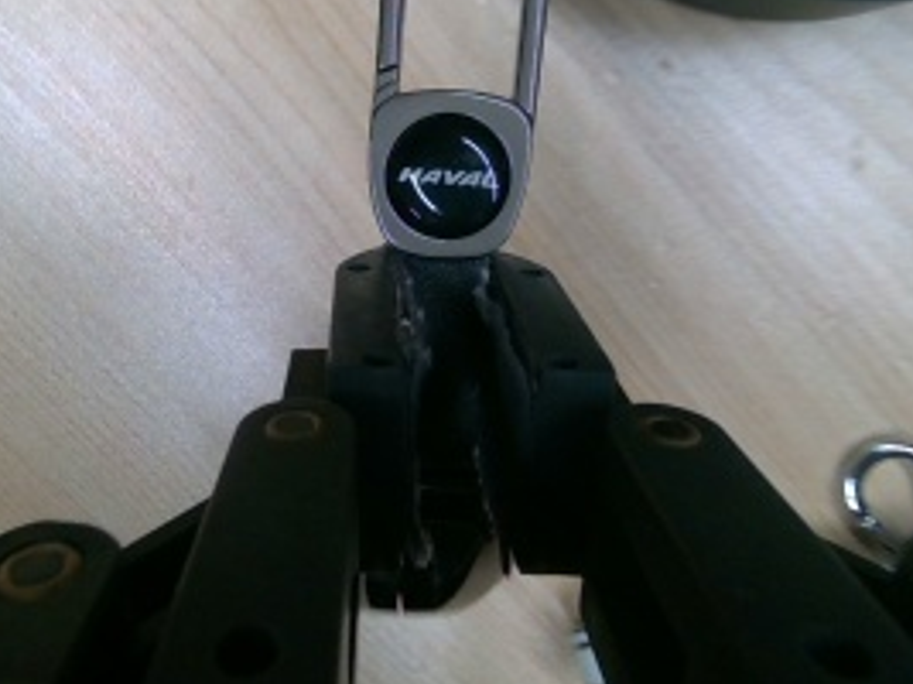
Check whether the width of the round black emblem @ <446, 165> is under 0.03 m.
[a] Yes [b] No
[a]

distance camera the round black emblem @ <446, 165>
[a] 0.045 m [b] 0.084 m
[b]

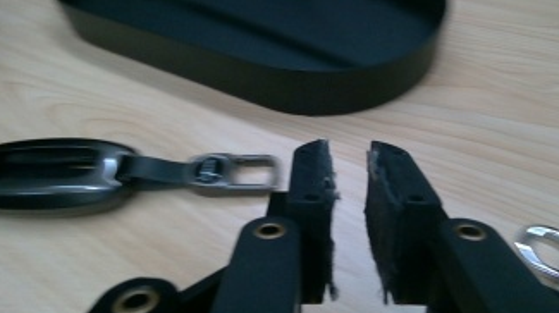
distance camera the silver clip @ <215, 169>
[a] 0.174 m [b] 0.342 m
[a]

